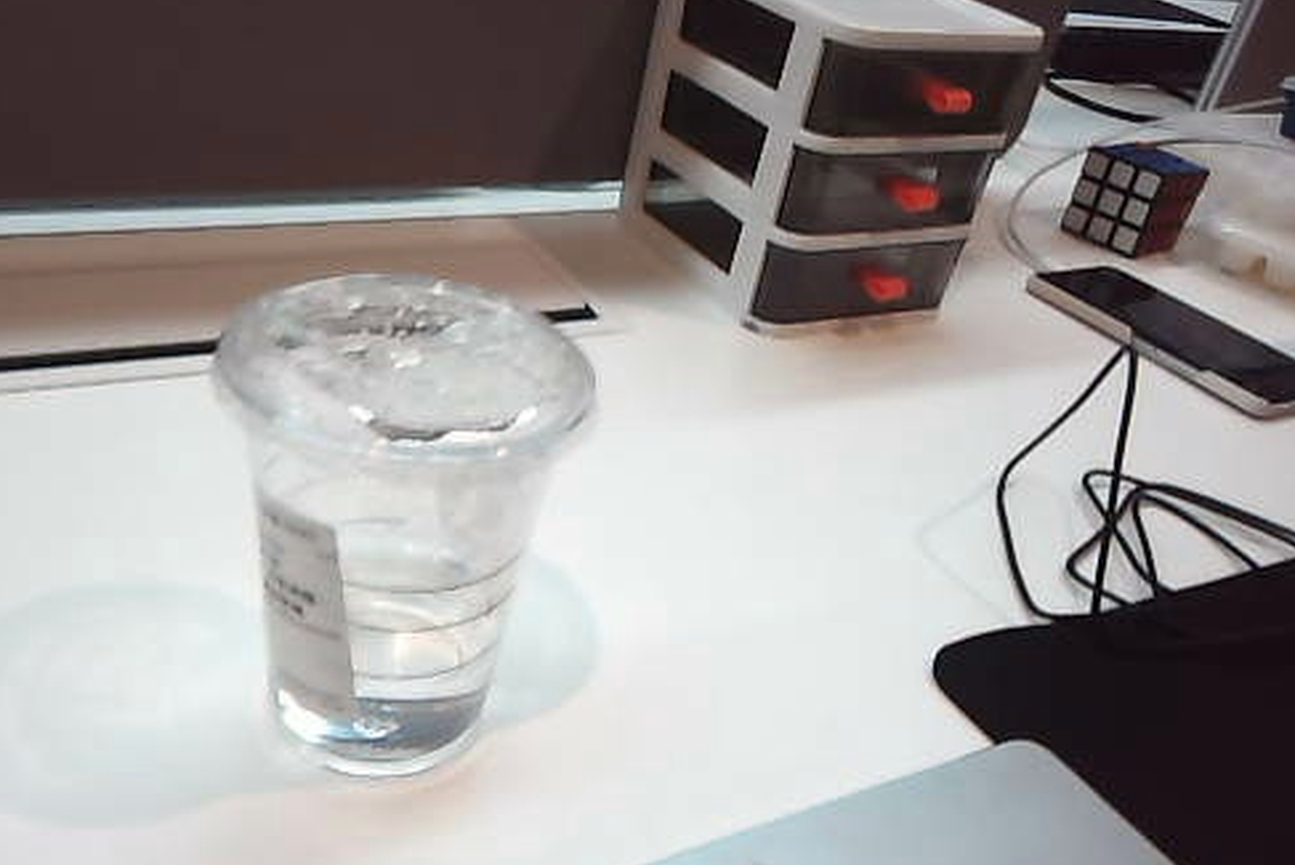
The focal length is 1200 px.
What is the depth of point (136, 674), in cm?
36.8
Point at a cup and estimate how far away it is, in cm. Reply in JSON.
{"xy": [405, 403], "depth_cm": 28.5}
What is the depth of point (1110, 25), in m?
1.34
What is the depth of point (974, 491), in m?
0.53
